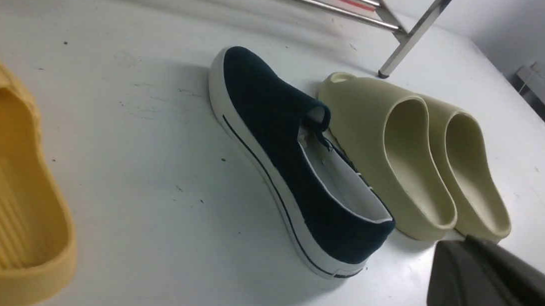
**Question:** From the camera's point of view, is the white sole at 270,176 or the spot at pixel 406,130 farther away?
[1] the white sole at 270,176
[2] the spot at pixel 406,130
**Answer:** 2

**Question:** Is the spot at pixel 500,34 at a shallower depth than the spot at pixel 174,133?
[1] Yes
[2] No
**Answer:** 2

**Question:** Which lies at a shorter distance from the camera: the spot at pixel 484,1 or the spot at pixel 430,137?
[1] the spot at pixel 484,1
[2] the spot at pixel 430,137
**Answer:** 2

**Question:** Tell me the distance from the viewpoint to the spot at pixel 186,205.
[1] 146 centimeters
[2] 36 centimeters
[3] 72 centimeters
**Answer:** 2

